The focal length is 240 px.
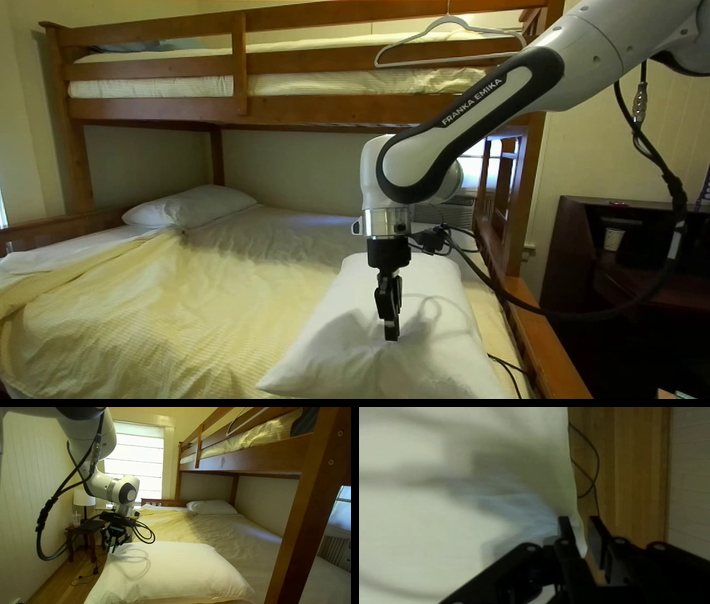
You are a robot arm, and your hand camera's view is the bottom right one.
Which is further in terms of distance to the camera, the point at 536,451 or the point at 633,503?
the point at 633,503

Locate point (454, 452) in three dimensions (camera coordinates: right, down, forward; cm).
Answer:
(-6.0, -4.0, 17.9)

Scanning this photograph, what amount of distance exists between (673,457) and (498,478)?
1.427 meters

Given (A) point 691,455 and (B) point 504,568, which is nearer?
(B) point 504,568

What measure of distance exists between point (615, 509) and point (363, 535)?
1321mm

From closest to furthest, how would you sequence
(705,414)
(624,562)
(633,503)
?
(624,562), (705,414), (633,503)

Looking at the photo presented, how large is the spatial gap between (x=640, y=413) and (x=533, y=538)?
1336mm

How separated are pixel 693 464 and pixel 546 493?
1344mm

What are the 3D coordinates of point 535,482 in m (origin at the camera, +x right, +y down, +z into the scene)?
(0.001, -0.018, 0.181)

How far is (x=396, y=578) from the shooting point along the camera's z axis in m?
0.208

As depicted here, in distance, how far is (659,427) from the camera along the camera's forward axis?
131.3 centimetres

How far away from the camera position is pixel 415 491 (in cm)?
18.7

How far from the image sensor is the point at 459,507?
0.193 m

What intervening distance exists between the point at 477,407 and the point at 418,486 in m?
0.076

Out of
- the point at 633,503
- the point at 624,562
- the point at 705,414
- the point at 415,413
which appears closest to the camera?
the point at 624,562

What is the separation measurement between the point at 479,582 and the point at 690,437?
1436 mm

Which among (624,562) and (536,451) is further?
(536,451)

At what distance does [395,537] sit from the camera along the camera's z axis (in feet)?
0.640

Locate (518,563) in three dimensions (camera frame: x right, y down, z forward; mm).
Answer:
(-7, 26, 108)

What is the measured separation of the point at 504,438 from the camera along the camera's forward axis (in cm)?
17.6

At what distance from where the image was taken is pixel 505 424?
174 mm

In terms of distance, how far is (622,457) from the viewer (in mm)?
1312

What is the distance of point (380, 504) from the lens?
0.184 m
